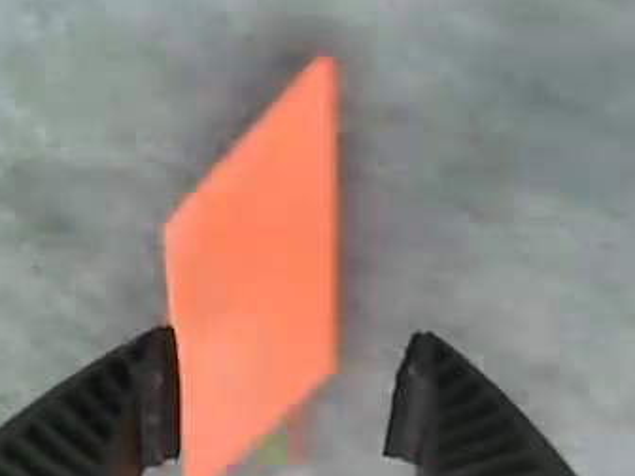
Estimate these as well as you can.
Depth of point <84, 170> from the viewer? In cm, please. Roughly 13.3 cm.
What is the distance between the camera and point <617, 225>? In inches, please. 6.0 in.
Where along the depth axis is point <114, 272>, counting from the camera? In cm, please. 14.0 cm or so.
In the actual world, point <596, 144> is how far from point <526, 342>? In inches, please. Around 1.5 in.
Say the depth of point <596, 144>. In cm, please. The camera is 14.6 cm from point <596, 144>.
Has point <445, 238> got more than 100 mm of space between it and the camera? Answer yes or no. yes
